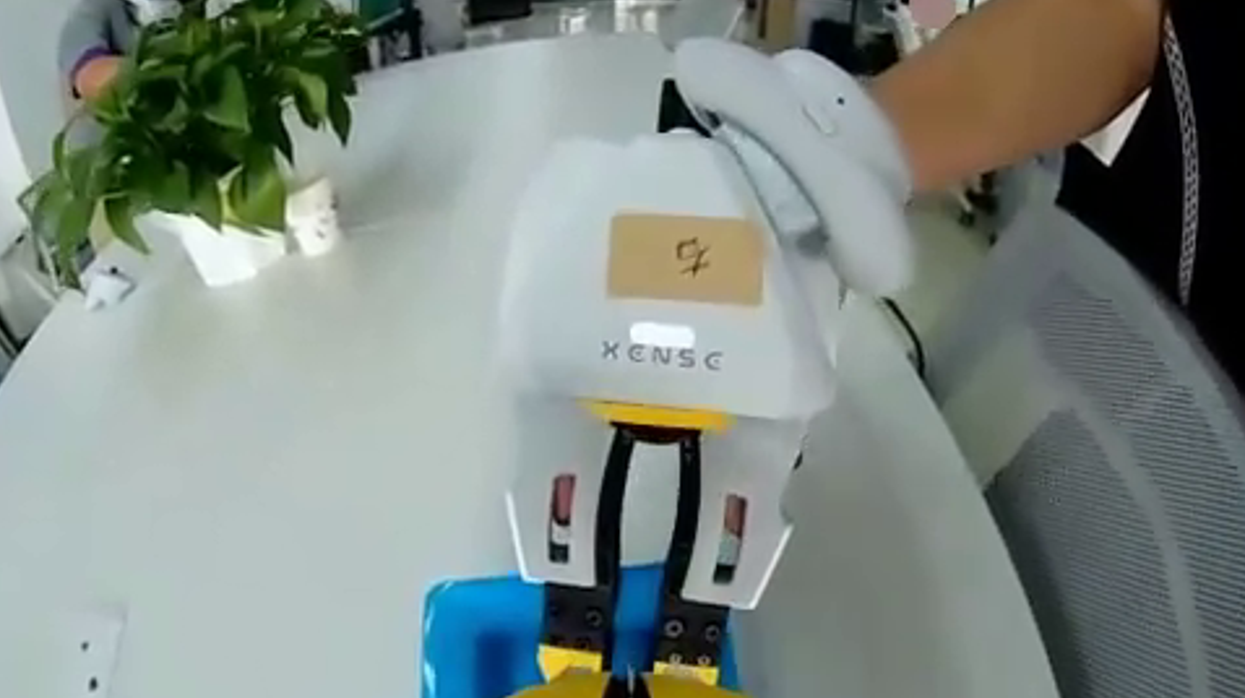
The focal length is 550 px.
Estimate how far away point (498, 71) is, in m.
1.027
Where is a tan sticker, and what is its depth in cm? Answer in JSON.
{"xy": [668, 256], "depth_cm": 8.8}
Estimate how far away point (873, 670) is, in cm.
23.1
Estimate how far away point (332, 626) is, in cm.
25.2
